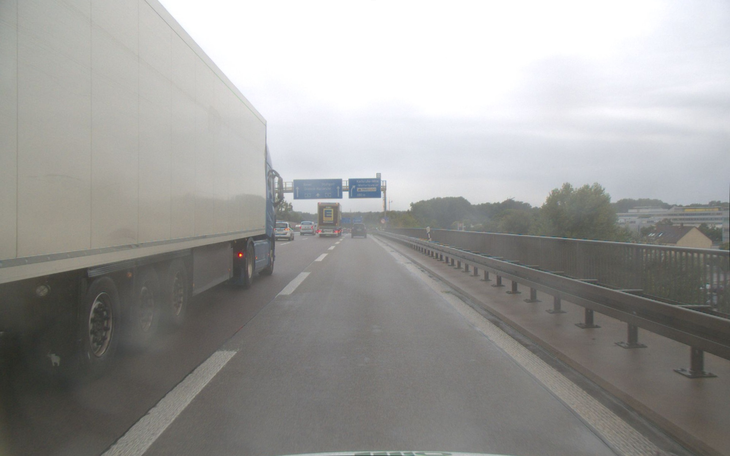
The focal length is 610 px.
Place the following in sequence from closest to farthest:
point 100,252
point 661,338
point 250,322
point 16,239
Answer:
point 16,239 < point 100,252 < point 661,338 < point 250,322

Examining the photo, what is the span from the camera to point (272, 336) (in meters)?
7.87

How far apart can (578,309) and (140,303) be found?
244 inches

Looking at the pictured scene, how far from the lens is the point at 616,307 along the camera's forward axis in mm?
6628

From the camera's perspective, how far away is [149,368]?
6.11m

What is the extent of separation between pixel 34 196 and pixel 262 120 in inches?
440

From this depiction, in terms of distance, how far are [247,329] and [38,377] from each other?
148 inches

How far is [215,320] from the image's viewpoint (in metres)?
9.02

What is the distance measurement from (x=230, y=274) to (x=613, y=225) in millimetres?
63972

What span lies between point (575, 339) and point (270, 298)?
6.24 m

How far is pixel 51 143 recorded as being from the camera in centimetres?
461

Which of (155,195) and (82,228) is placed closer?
(82,228)

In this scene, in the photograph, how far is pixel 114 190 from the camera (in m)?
5.87

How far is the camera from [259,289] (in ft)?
43.8

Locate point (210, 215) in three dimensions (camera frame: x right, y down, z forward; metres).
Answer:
(-2.59, -0.13, 9.91)

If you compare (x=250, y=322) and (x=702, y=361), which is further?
(x=250, y=322)

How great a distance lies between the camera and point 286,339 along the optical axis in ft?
25.0

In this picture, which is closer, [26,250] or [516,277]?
[26,250]

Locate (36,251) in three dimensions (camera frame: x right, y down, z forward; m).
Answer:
(-2.41, 0.19, 4.43)

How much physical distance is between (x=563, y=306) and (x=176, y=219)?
586 centimetres

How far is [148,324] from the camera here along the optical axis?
23.1 ft

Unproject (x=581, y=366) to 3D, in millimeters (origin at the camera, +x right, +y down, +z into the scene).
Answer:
(2108, 1362, 6156)

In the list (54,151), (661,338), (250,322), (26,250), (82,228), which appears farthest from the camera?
(250,322)
